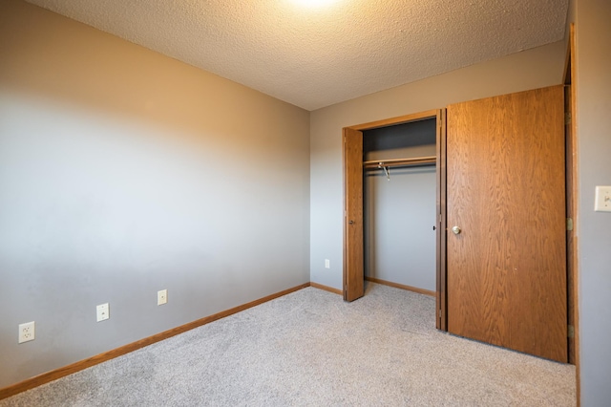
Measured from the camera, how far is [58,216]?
179 centimetres

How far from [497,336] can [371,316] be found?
102 centimetres

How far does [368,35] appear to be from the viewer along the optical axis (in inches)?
79.6

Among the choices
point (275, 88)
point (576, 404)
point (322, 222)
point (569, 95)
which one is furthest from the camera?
point (322, 222)

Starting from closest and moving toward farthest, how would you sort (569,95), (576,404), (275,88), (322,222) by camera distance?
(576,404) → (569,95) → (275,88) → (322,222)

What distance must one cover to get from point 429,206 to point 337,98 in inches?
67.6

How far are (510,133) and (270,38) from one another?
1.96 meters

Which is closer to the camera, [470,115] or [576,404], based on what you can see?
[576,404]

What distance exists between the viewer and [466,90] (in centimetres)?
253

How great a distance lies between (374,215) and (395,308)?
1266 mm

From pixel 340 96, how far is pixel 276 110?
78 cm

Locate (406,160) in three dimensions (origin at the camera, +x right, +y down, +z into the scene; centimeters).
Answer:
(114, -49, 306)

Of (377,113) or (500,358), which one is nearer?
(500,358)

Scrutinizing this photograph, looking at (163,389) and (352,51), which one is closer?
(163,389)

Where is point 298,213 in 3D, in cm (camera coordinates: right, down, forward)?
(-9, 13, 353)

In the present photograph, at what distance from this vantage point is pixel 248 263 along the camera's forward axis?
9.71 feet

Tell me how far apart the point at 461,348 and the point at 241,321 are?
1902mm

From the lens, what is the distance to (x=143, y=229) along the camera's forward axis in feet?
7.14

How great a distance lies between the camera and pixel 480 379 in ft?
5.72

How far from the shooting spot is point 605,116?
1.20 metres

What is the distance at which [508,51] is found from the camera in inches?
88.5

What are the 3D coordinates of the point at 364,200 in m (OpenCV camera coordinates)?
(0.82, -0.05, 3.78)

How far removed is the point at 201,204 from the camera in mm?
2559
